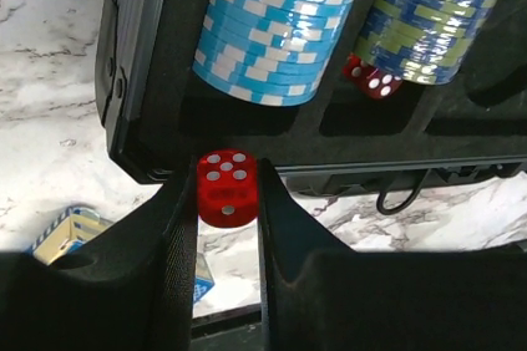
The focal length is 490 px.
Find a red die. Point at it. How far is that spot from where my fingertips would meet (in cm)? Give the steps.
Where the fingertips would meet: at (228, 168), depth ≈ 14.9 cm
Red die: at (228, 169), depth ≈ 13.1 cm
Ahead = object depth − fingertip depth = 13.1 − 14.9 = -1.8 cm
Right of the fingertips ≈ 0.1 cm
Down from the fingertips ≈ -0.2 cm
Straight-line distance = √(ahead² + right² + down²) = √((-1.8)² + 0.1² + (-0.2)²) = 1.8 cm
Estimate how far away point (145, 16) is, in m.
0.124
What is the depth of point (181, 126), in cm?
15.1
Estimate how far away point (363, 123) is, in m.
0.187
